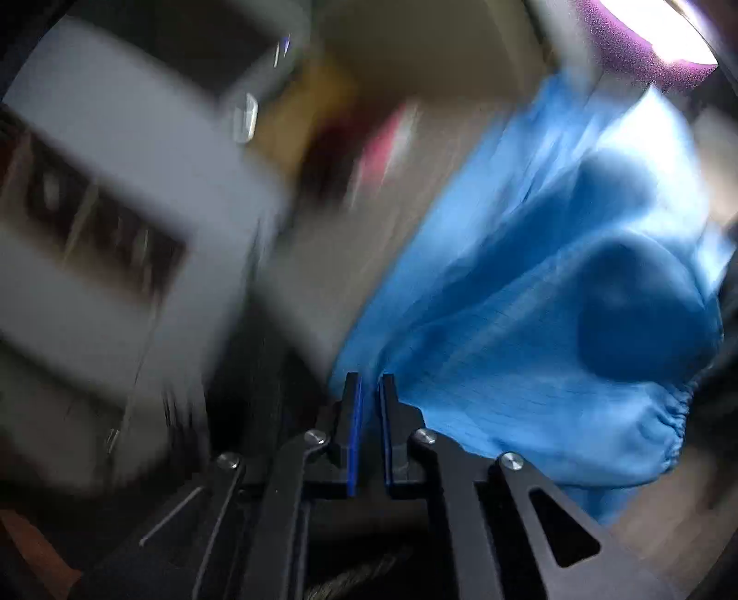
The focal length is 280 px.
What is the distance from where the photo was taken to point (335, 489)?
0.212ft

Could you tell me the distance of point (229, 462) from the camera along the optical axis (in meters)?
0.063

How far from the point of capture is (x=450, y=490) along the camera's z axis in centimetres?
5.5

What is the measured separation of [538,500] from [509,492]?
10 millimetres

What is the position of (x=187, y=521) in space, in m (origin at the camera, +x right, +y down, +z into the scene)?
(-0.043, 0.051, 0.044)

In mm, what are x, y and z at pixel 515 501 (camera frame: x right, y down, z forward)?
(35, 45, 50)

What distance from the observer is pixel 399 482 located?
0.065 m

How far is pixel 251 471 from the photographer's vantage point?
0.064 metres

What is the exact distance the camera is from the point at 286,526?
0.046 m

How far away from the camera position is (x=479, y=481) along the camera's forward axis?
0.204 ft

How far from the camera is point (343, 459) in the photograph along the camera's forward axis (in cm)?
7.2

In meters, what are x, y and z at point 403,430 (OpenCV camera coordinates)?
(0.011, 0.038, 0.084)

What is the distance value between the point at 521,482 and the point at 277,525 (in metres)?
0.060

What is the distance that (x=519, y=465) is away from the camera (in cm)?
6.2
